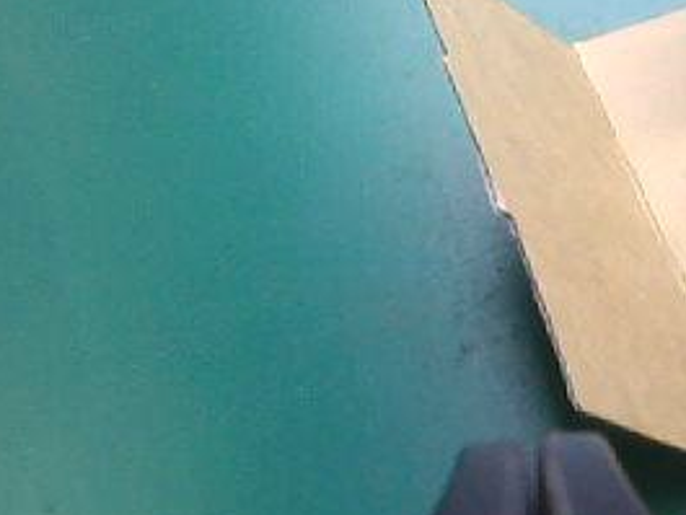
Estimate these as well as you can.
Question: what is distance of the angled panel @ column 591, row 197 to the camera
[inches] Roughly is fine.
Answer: about 15 inches

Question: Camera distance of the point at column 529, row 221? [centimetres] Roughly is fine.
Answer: about 34 centimetres

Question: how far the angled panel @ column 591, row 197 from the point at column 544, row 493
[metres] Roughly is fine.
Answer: about 0.30 metres

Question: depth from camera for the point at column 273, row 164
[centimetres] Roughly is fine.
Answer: about 50 centimetres

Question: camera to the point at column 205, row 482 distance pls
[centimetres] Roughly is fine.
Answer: about 42 centimetres

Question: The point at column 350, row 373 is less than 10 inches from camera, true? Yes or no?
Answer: no

